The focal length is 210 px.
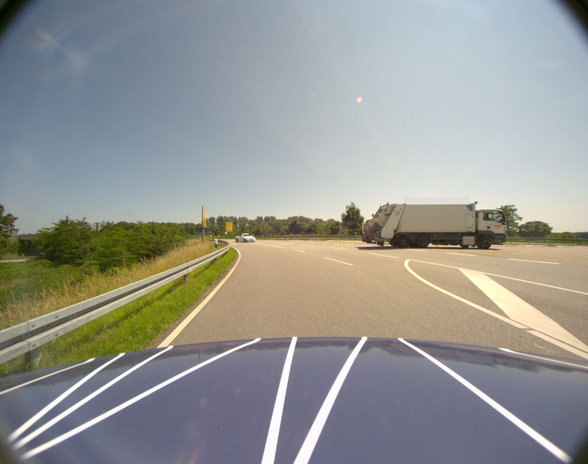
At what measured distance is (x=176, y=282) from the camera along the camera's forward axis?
5.36 meters

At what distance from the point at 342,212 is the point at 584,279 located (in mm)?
34804

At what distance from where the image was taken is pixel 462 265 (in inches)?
335

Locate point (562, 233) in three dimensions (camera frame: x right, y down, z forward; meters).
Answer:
(42.34, -0.13, 32.68)

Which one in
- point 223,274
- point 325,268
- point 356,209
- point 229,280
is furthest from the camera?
point 356,209

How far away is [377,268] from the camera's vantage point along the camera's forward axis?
8.56 m

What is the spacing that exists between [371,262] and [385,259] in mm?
1274

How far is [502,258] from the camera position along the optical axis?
10.0m

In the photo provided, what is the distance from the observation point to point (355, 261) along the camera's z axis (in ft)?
35.8

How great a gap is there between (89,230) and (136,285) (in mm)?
56691

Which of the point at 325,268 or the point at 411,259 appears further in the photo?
the point at 411,259

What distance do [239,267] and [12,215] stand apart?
49.0 metres

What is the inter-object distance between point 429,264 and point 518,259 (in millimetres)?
4524

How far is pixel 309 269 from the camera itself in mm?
9106

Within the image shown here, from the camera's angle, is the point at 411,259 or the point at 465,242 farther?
the point at 465,242

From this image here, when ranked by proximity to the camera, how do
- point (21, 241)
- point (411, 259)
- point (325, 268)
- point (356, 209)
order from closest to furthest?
1. point (325, 268)
2. point (411, 259)
3. point (356, 209)
4. point (21, 241)

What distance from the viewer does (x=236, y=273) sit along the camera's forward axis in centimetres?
871

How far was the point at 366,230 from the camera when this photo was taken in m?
16.5

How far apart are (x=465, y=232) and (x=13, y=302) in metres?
22.2

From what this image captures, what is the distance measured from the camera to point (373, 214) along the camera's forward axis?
16.5m

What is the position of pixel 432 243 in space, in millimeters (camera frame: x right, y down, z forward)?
(11791, 768, 17731)

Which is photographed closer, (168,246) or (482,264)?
(482,264)

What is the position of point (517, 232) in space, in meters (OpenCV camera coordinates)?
(38.56, -0.29, 35.80)
